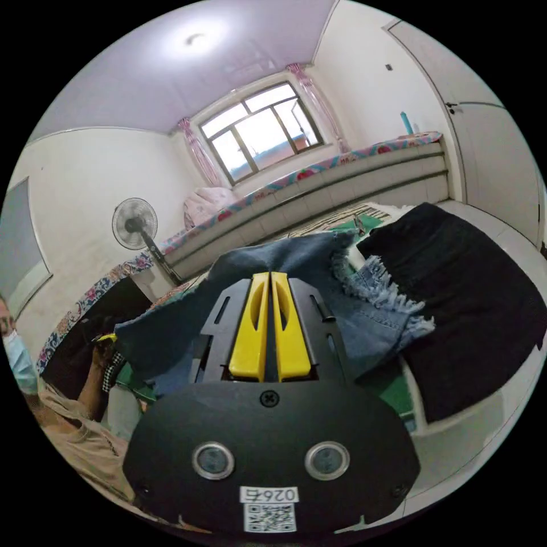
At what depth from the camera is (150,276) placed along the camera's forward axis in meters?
1.830

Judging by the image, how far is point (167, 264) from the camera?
70.99 inches

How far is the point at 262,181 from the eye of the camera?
3.299 m

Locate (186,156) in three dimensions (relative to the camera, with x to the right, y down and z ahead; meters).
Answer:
(-2.163, -2.964, 2.900)

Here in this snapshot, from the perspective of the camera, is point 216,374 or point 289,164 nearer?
point 216,374

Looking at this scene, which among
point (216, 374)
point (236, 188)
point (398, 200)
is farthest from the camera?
point (236, 188)

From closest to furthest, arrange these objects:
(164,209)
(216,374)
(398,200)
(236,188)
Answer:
1. (216,374)
2. (398,200)
3. (164,209)
4. (236,188)

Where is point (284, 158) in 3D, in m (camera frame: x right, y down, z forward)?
(0.235, -2.845, 3.176)

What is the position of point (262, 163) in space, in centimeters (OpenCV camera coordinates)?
(-29.7, -274.3, 327.2)

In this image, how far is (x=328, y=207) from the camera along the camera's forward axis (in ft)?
5.020

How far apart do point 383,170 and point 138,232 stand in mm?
2749

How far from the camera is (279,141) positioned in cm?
296.5

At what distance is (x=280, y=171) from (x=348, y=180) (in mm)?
2418

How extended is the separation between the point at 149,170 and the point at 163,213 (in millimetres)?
975

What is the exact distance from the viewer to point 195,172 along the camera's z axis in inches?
123.02

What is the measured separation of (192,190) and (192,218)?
3.935ft

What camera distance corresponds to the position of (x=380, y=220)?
0.661 meters

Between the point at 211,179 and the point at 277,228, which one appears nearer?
the point at 277,228

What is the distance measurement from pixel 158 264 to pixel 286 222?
6.244 ft

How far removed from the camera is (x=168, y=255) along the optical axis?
6.377 ft

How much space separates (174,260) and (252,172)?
282.6 centimetres

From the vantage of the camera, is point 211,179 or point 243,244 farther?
point 211,179

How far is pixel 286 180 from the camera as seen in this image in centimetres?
141.5
